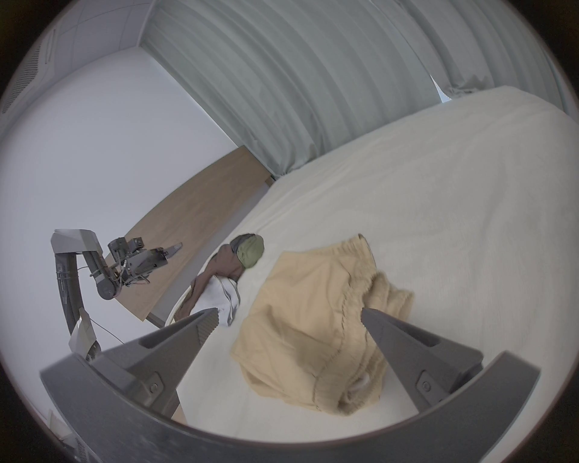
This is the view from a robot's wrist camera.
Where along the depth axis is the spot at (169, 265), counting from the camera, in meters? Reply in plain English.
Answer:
The spot at (169, 265) is at a depth of 0.777 m.
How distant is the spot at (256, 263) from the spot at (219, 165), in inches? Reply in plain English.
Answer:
A straight line from the spot at (219, 165) to the spot at (256, 263) would be 39.6 in long.
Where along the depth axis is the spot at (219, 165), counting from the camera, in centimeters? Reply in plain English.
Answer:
The depth of the spot at (219, 165) is 112.9 cm.
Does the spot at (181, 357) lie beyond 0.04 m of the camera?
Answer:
yes
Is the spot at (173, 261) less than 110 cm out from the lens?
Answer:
yes
